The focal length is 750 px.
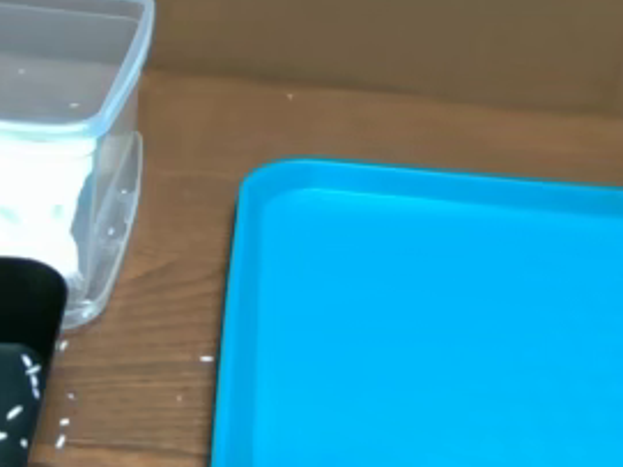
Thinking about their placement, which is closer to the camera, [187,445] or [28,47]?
[187,445]

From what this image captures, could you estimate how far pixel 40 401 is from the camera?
0.296 metres

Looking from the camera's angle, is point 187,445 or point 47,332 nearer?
point 187,445

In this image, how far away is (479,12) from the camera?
0.586 meters

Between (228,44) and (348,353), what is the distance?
0.325 meters

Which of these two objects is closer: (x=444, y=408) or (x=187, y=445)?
(x=187, y=445)

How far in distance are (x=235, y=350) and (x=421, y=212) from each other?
0.182 metres

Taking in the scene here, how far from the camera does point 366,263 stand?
0.418 m

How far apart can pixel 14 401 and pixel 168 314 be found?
8.2cm

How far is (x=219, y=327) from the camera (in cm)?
36.4

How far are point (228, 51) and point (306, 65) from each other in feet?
0.211

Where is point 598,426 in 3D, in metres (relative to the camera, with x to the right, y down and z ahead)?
(0.129, 0.086, 0.338)

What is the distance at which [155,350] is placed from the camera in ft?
1.132

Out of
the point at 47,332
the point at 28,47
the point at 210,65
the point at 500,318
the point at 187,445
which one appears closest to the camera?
the point at 187,445

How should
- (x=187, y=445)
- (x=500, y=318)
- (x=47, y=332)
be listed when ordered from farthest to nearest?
(x=500, y=318)
(x=47, y=332)
(x=187, y=445)

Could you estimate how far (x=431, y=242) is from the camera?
0.444 metres

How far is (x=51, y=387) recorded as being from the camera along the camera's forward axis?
0.320 m

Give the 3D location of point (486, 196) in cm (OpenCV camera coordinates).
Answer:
(11.4, -2.4, 48.5)

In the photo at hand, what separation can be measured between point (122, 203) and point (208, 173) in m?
0.077

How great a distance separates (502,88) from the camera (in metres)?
0.625

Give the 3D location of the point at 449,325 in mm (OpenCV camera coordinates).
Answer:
(70, 46, 384)

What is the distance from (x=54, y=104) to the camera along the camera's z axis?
0.455 metres

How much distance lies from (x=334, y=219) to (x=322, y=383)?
13.3 cm
